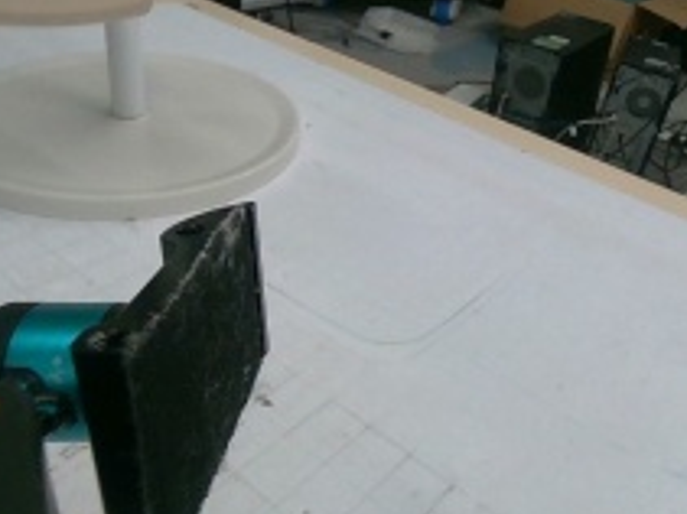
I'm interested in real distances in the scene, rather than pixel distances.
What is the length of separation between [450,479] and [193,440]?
0.19 metres

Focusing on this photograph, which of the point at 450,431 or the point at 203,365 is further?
the point at 450,431

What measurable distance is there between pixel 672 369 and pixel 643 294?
0.05m

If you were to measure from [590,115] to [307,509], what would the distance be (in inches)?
74.94

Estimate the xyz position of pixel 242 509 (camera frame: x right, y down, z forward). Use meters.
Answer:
(-0.032, 0.082, 0.242)

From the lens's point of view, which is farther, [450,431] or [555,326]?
[555,326]

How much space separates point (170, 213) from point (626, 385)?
0.791 ft

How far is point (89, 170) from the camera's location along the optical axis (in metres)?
0.39

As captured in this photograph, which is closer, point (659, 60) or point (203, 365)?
point (203, 365)

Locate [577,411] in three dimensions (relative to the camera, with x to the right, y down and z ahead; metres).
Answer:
(0.096, 0.063, 0.284)

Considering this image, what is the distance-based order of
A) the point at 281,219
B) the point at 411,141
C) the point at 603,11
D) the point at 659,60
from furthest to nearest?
the point at 603,11
the point at 659,60
the point at 411,141
the point at 281,219

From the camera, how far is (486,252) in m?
0.38

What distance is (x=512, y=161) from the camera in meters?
0.46

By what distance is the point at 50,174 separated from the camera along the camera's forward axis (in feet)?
1.26

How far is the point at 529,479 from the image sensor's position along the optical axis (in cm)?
25.5

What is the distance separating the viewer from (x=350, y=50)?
2517mm

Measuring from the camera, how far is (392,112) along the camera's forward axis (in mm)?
514

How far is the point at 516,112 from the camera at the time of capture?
1.71 metres

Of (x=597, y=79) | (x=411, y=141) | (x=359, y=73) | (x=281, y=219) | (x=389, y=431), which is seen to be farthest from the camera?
(x=597, y=79)

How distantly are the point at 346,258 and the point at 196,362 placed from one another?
0.914 ft

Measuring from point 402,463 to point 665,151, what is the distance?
1.95 metres

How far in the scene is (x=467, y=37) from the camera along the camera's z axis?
2.77 meters

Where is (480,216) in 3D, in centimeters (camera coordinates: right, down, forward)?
(8.0, -2.4, 40.3)
